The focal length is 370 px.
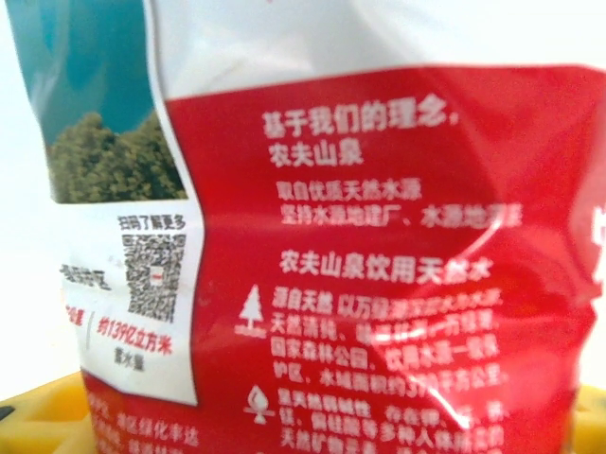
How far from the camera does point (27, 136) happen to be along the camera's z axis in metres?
0.19

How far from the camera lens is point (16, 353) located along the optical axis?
0.18 metres

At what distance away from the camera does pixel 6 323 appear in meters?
0.18

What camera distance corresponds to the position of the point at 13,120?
0.19 metres

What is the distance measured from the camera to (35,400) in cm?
6.6

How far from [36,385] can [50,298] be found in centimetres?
4.2

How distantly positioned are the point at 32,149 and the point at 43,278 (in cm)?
6.6

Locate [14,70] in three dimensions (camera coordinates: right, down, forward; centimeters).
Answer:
(-15.1, -8.2, 19.3)

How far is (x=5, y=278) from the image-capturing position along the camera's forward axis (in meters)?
0.18

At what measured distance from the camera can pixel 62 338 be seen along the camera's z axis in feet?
0.60

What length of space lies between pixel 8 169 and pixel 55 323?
82 mm

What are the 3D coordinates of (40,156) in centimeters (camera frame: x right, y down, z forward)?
(-13.5, -3.6, 18.9)

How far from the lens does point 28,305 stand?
0.597 feet

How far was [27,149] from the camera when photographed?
0.620 ft

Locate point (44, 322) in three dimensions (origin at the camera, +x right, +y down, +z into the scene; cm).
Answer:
(-12.8, 4.7, 18.2)
